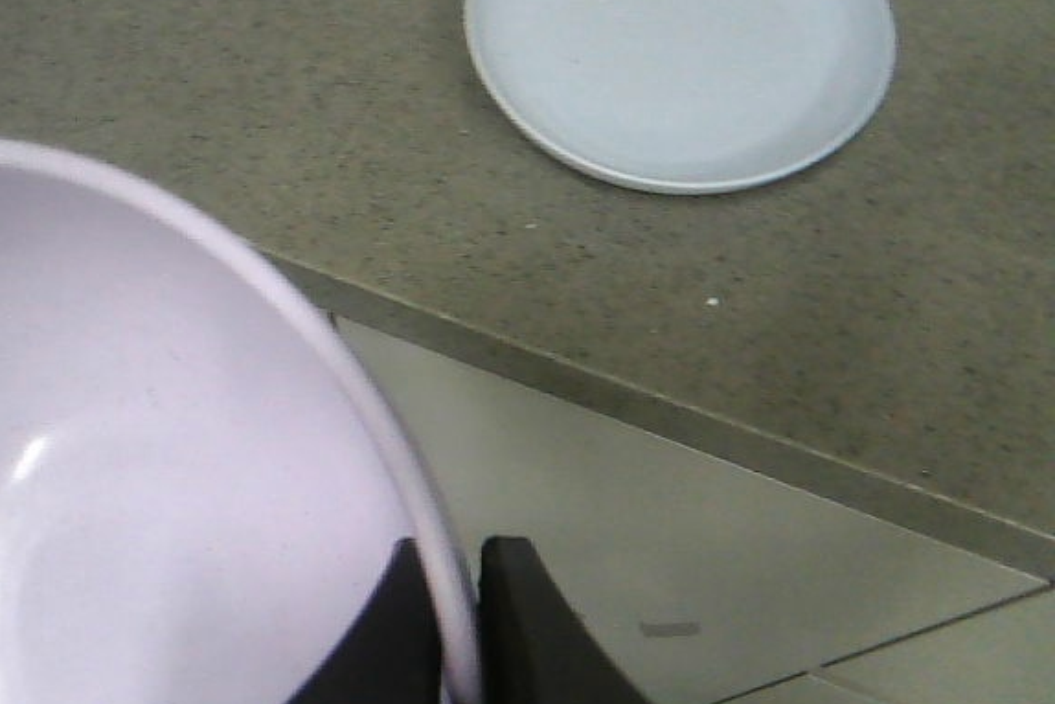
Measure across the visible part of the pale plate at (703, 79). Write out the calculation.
Real size ≈ 20.9 cm
Edges: (480, 79), (892, 79)
Size in the image = 892 - 480 = 412 px
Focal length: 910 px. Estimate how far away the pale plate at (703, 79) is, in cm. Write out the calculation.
Depth = focal length * real size / size in the image = 910 * 20.9 / 412 = 46.2 cm
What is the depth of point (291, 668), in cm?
14.5
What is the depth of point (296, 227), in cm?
44.2
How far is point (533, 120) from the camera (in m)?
0.448
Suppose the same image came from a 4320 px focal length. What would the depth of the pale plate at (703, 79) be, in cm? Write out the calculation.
Depth = focal length * real size / size in the image = 4320 * 20.9 / 412 = 219.1 cm
